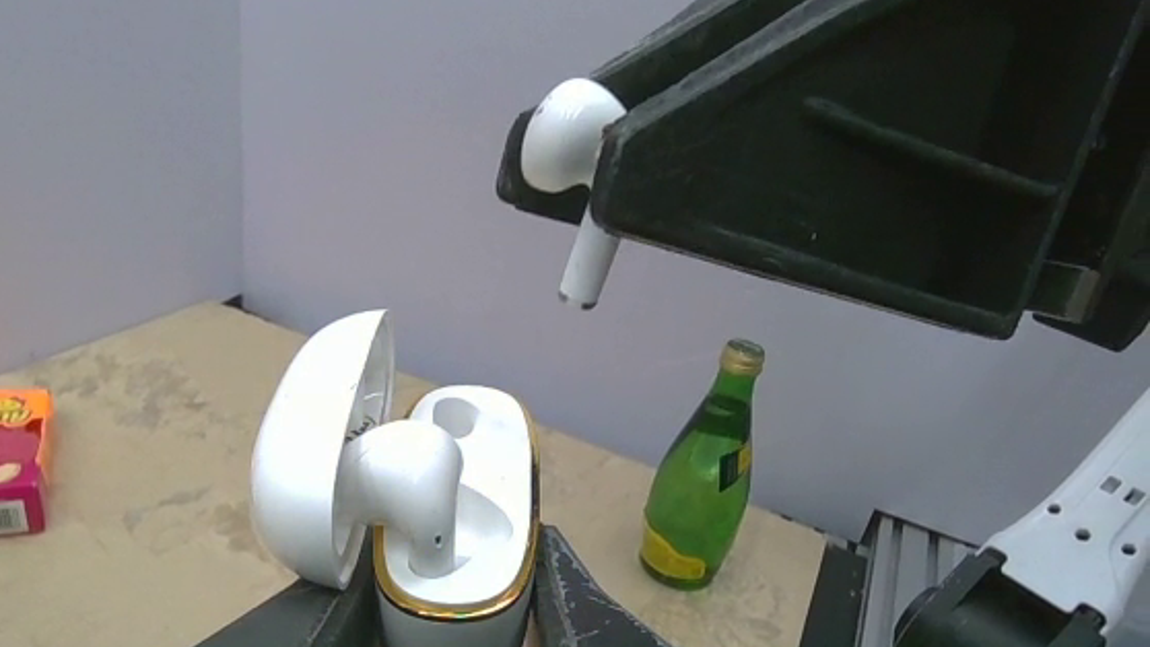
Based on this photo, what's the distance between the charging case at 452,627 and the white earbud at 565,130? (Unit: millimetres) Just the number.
67
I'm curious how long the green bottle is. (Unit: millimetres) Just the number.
185
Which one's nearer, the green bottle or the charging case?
charging case
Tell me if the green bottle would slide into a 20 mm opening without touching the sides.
no
